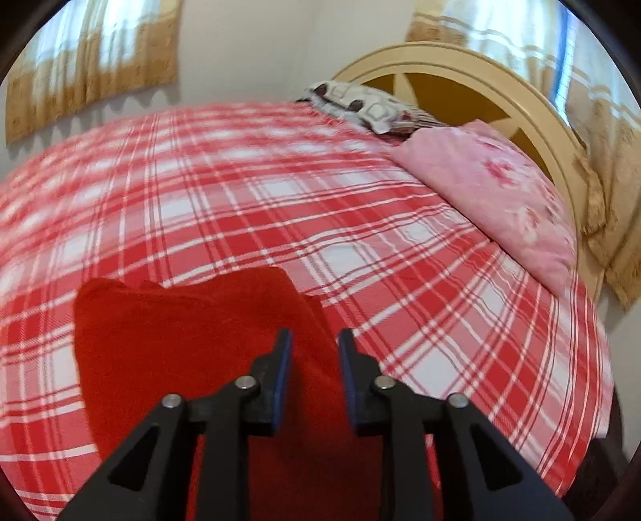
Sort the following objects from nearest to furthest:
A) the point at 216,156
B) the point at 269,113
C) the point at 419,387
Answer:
1. the point at 419,387
2. the point at 216,156
3. the point at 269,113

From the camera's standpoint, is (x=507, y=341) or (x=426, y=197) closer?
(x=507, y=341)

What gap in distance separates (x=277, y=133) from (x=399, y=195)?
37.0cm

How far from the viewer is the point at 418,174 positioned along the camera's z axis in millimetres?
534

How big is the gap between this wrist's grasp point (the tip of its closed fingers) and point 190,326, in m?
0.078

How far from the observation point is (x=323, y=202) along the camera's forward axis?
1.174 feet

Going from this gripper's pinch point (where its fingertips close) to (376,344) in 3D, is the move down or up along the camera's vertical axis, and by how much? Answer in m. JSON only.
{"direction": "down", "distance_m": 0.029}

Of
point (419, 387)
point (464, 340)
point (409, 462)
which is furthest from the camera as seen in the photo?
point (464, 340)

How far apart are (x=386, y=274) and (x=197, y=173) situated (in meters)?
0.341

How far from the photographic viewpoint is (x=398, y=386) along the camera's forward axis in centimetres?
7.3

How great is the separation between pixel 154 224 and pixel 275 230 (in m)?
0.158

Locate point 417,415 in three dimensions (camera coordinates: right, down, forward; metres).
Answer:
(0.031, 0.042, 0.060)

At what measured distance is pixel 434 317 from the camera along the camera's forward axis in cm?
24.4

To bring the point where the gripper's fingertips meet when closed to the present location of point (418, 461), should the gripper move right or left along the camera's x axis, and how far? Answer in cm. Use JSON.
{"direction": "right", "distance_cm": 2.7}

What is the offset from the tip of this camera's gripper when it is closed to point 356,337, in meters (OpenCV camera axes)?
(0.039, 0.022, 0.082)

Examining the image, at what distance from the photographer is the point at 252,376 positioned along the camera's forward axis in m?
0.079

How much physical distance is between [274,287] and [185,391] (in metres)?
0.091

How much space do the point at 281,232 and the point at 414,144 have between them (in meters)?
0.515

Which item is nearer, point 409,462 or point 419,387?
point 409,462

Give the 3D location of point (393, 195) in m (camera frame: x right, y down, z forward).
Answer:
(0.151, -0.149, 0.426)

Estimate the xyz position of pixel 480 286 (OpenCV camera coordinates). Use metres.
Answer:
(0.240, 0.017, 0.294)

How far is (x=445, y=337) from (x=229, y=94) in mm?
2084

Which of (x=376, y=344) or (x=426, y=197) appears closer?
(x=376, y=344)

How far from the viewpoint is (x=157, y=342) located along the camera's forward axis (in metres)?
0.126

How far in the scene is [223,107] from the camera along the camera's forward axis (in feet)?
2.627

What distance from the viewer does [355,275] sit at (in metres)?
0.266

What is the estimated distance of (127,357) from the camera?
0.373 ft
